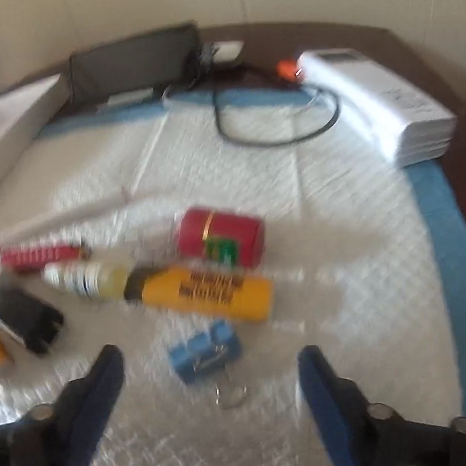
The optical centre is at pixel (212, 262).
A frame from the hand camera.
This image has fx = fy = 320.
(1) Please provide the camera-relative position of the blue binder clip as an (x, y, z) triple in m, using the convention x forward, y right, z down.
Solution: (0.137, 0.000, 0.037)
